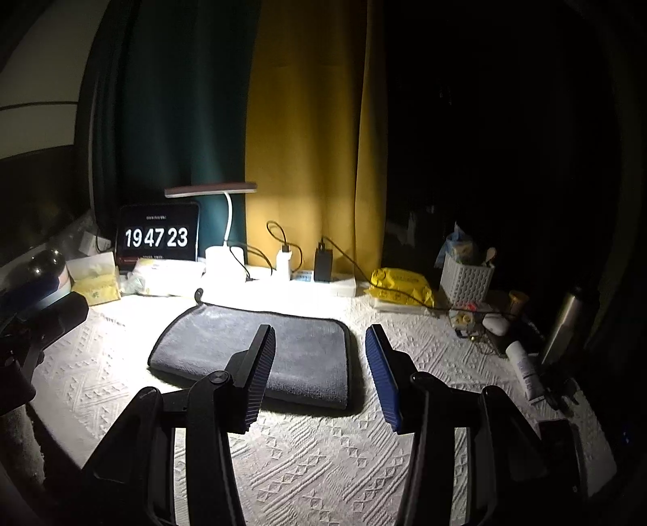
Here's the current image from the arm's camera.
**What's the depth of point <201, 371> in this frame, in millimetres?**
approx. 284 millimetres

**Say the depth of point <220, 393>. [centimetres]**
approx. 6.9 centimetres

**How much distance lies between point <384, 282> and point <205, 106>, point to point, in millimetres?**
approx. 569 millimetres

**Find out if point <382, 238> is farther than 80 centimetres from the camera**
no

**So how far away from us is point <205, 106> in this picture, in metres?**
approx. 0.451 metres

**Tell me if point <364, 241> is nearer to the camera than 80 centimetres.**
yes

